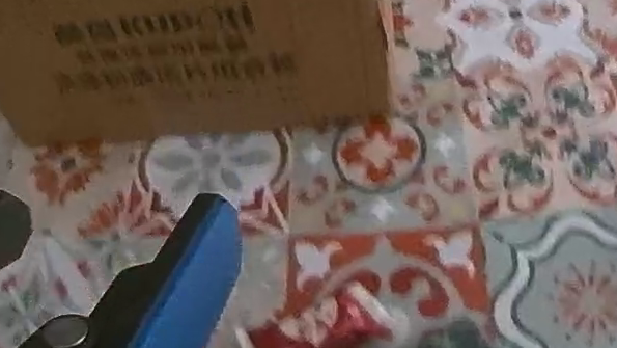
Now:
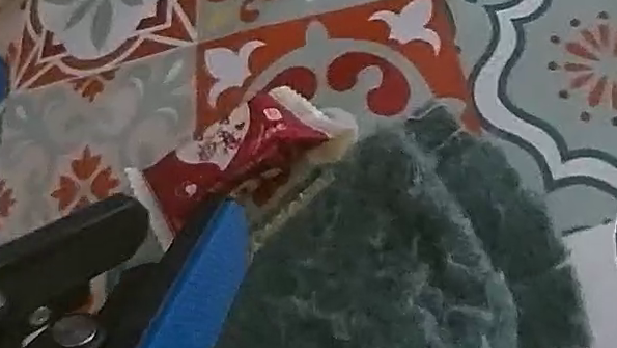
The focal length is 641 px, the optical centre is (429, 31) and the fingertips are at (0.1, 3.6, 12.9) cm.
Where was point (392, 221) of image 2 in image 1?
out of view
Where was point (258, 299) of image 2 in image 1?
out of view
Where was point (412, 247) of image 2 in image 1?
out of view
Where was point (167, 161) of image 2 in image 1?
[268, 329]
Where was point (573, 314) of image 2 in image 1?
out of view
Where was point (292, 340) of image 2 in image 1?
out of view
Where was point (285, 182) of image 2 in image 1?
out of view
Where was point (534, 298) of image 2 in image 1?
out of view
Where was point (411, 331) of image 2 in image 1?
out of view
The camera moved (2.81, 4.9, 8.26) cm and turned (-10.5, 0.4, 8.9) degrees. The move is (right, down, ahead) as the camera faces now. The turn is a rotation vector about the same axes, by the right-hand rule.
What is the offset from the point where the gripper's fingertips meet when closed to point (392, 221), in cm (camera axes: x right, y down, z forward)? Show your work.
Match in image 1: out of view, so can't triangulate
Depth ≈ 14.6 cm
Right of the camera ≈ -0.9 cm
Down from the camera ≈ 4.5 cm
From the fingertips = (right, down, depth) - fingertips = (-0.9, 4.5, 14.6) - (0.1, 3.6, 12.9) = (-1.0, 0.9, 1.7) cm
Would the fingertips close on that exact spot? maybe
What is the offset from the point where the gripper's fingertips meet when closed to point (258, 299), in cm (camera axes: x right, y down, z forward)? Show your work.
Match in image 1: out of view, so can't triangulate
Depth ≈ 14.1 cm
Right of the camera ≈ -4.1 cm
Down from the camera ≈ 6.5 cm
From the fingertips = (right, down, depth) - fingertips = (-4.1, 6.5, 14.1) - (0.1, 3.6, 12.9) = (-4.2, 2.9, 1.2) cm
Would the fingertips close on that exact spot? no
